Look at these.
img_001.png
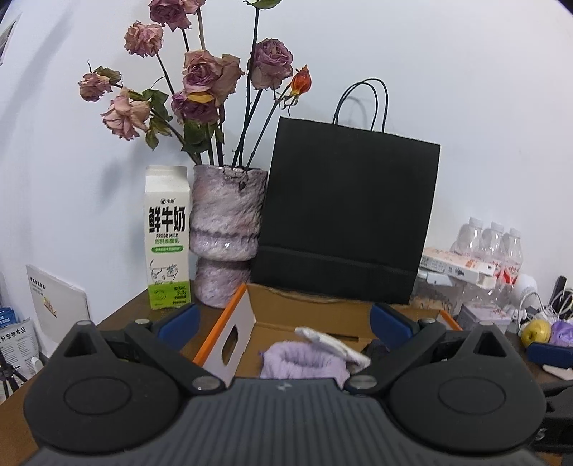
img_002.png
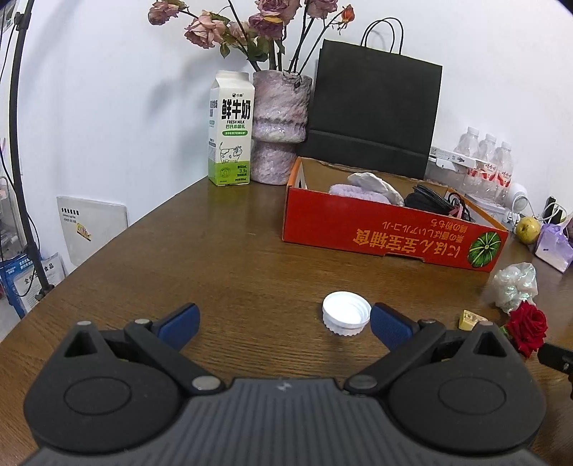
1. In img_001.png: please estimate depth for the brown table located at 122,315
about 362 mm
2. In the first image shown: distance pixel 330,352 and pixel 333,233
about 183 mm
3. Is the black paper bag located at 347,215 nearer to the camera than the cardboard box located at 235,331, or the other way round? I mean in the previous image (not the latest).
the cardboard box
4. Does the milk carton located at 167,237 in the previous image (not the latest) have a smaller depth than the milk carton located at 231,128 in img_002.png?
yes
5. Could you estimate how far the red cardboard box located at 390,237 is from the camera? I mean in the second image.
about 310 mm
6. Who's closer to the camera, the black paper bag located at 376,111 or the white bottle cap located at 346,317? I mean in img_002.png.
the white bottle cap
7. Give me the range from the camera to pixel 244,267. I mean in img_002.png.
about 274 mm
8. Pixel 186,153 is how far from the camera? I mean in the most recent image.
about 668 mm
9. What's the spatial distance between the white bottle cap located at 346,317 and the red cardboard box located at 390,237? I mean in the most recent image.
about 152 mm
